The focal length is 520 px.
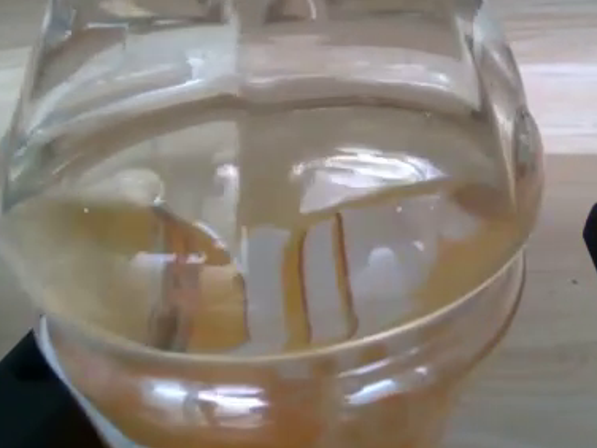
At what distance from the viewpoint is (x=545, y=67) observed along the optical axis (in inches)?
14.35

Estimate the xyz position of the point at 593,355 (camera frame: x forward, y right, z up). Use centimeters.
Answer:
(23.4, 14.0, -6.2)

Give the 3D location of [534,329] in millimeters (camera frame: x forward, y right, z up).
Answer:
(252, 118, -53)

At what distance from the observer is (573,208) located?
0.34 meters

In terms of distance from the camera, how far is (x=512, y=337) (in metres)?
0.25

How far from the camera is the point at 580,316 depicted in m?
0.26

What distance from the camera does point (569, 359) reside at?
9.22 inches

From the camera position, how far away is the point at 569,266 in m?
0.29

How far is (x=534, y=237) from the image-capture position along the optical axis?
31.2 centimetres

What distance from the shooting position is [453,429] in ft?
0.70

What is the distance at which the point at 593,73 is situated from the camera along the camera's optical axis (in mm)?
359

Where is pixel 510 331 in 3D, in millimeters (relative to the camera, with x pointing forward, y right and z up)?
(253, 106, -54)
